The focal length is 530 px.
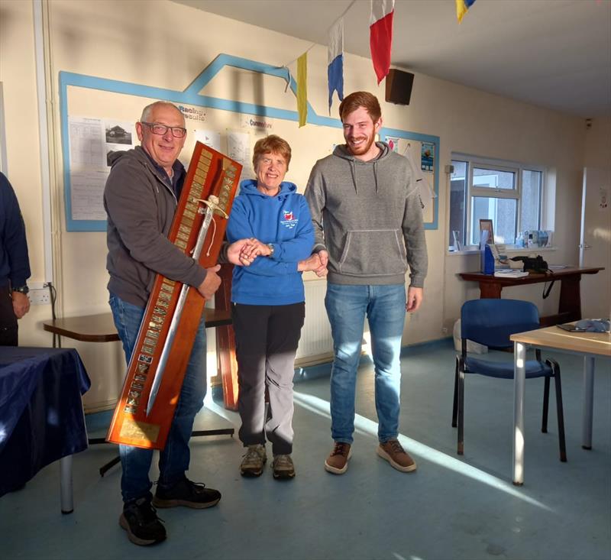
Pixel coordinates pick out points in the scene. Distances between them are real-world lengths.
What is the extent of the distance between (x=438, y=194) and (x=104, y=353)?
3367mm

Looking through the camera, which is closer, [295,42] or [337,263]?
[337,263]

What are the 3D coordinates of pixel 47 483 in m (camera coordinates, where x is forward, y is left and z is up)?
(2.33, 1.13, -0.89)

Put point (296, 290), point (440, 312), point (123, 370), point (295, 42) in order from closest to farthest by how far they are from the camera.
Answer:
point (296, 290) → point (123, 370) → point (295, 42) → point (440, 312)

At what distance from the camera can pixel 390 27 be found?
2.52m

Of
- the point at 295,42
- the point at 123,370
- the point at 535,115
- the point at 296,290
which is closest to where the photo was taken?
the point at 296,290

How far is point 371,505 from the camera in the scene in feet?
6.99

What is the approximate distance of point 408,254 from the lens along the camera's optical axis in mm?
2506

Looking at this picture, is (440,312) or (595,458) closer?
(595,458)

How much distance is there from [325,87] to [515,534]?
3.32 metres

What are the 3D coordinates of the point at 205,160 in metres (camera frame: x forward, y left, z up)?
(1.97, 0.37, 0.44)

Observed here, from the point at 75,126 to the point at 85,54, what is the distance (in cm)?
41

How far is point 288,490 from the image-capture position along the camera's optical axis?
2260mm

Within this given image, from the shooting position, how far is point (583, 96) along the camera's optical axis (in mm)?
5754

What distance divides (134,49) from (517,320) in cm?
270

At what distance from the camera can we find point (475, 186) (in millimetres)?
5684

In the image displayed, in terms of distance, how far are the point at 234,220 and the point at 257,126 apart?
1.76 meters

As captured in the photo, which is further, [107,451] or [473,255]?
[473,255]

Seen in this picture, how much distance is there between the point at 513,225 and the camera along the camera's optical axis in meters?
6.30

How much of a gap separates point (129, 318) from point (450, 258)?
4.00 m

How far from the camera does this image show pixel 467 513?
2.07 m

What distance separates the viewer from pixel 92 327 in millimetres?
2602

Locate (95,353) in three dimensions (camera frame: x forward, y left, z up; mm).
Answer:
(3088, 1216, -425)
